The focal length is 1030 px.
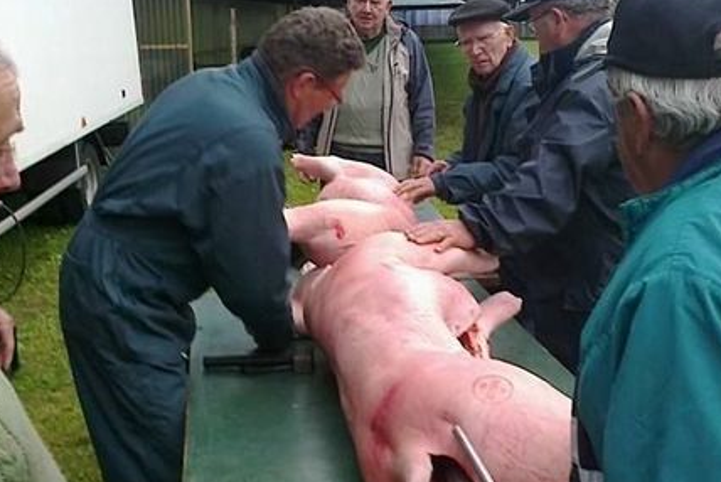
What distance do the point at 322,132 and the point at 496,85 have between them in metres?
1.76

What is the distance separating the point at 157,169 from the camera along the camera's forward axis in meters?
3.07

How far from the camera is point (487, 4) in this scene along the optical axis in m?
5.27

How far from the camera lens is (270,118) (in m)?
3.18

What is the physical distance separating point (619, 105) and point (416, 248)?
198 centimetres

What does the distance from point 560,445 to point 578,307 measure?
1.67 meters

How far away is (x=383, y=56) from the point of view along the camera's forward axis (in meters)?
6.46

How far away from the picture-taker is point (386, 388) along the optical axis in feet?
8.41

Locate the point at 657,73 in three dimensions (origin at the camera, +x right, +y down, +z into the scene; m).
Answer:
(0.42, -0.24, 1.46)

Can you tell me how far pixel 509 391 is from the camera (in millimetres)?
2315

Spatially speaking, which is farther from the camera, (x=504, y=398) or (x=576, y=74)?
(x=576, y=74)

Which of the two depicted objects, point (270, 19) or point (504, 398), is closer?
point (504, 398)

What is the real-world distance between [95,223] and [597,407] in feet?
6.90

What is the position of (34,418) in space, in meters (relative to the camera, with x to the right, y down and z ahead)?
(-1.70, 0.93, 5.37)

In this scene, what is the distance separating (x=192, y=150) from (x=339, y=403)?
2.78 ft

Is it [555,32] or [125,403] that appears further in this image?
[555,32]

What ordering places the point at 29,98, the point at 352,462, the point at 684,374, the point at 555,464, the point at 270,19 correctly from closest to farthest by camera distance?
1. the point at 684,374
2. the point at 555,464
3. the point at 352,462
4. the point at 29,98
5. the point at 270,19

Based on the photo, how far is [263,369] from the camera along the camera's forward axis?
3.30 m

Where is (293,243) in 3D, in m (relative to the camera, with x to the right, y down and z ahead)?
(-0.25, 0.01, 3.83)

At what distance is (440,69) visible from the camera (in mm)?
25018

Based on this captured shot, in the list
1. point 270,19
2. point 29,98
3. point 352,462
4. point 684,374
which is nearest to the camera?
point 684,374

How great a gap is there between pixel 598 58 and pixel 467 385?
63.2 inches

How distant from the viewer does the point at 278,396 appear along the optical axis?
10.1 ft
